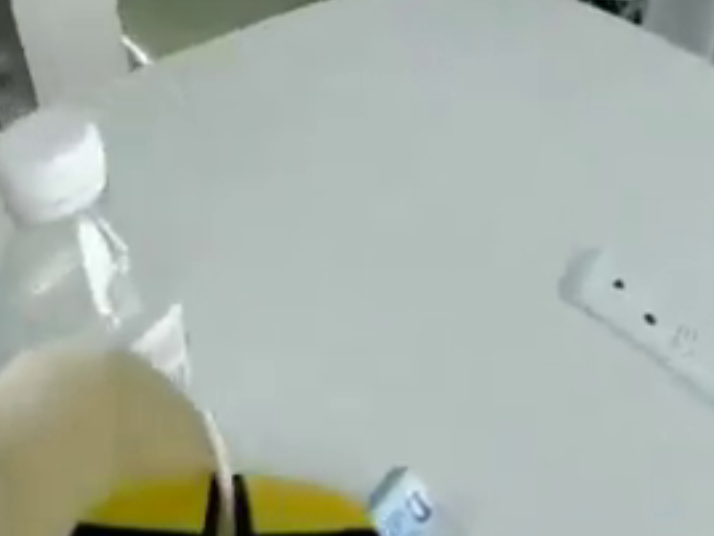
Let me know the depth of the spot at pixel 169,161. 410 mm.
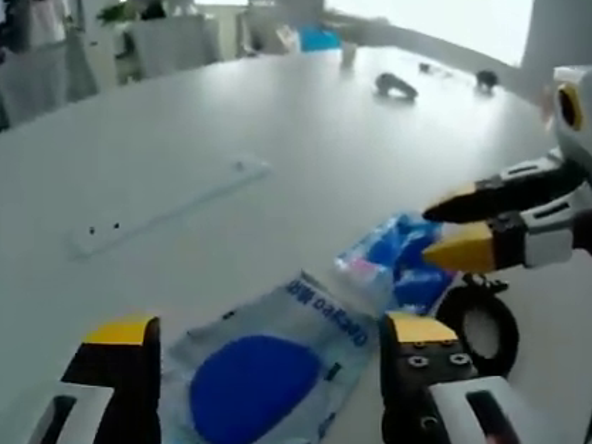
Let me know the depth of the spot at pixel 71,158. 419 mm.
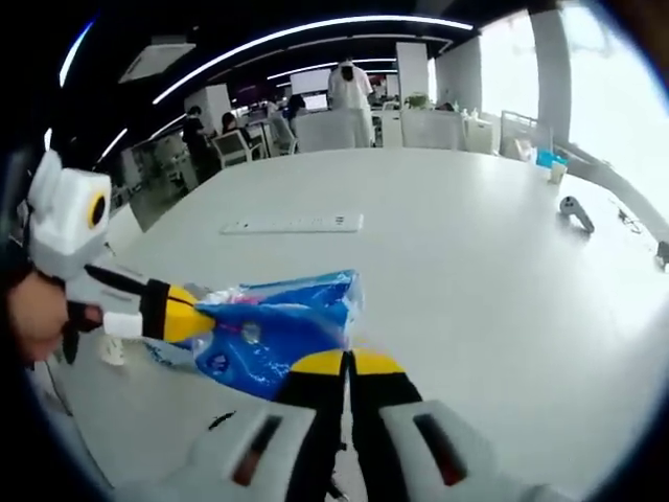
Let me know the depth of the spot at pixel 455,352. 183 mm.
